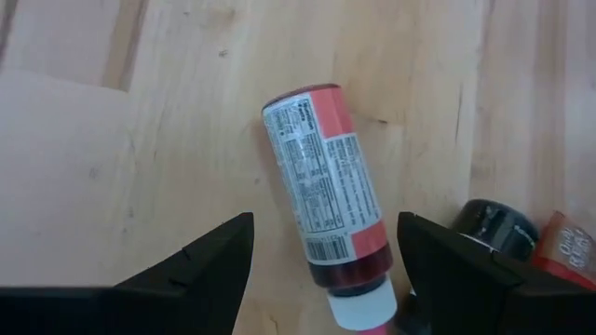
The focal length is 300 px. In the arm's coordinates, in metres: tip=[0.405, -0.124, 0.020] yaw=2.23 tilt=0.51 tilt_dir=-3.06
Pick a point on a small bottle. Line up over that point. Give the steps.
Small bottle: at (325, 201)
Going straight down, the gripper lands at: (325, 222)
Error right in the picture ≈ 0.000 m
Error up in the picture ≈ 0.008 m
Picture right, in the arm's axes = (cos(yaw), sin(yaw)) = (cos(2.23), sin(2.23)) = (-0.612, 0.790)
Picture up, in the arm's axes = (-sin(yaw), cos(yaw)) = (-0.790, -0.612)
Move = error right * picture right + error up * picture up = 0.000 * (-0.612, 0.790) + 0.008 * (-0.790, -0.612) = (-0.006, -0.005) m
Goal = tip + move = (0.405, -0.124) + (-0.006, -0.005) = (0.399, -0.129) m
Distance to move = sqrt((-0.006)^2 + (-0.005)^2) = 0.008 m
Lined up before moving (within 0.02 m)? 0.008 < 0.02, so yes
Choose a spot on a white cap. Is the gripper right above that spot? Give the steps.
White cap: at (362, 308)
Going straight down, the gripper lands at: (325, 222)
Error right in the picture ≈ 0.016 m
Error up in the picture ≈ -0.034 m
Picture right, in the arm's axes = (cos(yaw), sin(yaw)) = (cos(2.23), sin(2.23)) = (-0.612, 0.790)
Picture up, in the arm's axes = (-sin(yaw), cos(yaw)) = (-0.790, -0.612)
Move = error right * picture right + error up * picture up = 0.016 * (-0.612, 0.790) + (-0.034) * (-0.790, -0.612) = (0.017, 0.033) m
Goal = tip + move = (0.405, -0.124) + (0.017, 0.033) = (0.422, -0.091) m
Distance to move = sqrt(0.017^2 + 0.033^2) = 0.037 m
Lined up (within 0.02 m)? 0.037 >= 0.02, so no
